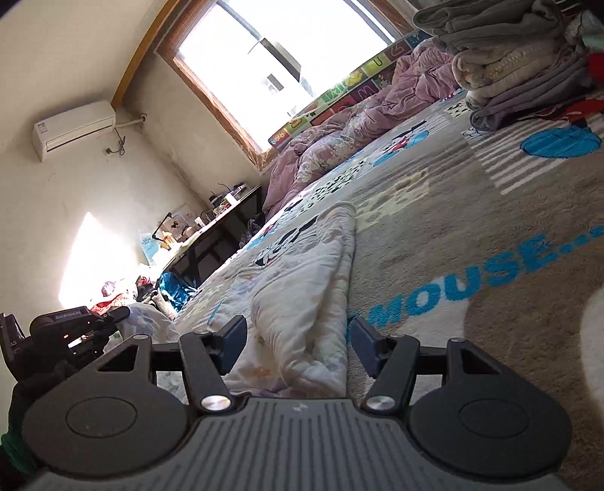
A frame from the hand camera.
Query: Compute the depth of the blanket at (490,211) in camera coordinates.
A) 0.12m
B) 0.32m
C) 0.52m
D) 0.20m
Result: D) 0.20m
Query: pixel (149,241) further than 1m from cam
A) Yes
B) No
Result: A) Yes
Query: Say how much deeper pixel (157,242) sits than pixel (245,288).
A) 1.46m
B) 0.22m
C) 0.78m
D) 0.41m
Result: A) 1.46m
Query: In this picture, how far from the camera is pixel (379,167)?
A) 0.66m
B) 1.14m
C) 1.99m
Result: A) 0.66m
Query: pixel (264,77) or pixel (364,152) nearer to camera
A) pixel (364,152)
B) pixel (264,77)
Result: A) pixel (364,152)
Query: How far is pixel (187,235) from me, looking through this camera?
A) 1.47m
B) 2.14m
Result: B) 2.14m
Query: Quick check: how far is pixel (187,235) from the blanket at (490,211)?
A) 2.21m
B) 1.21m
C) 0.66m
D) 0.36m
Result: A) 2.21m
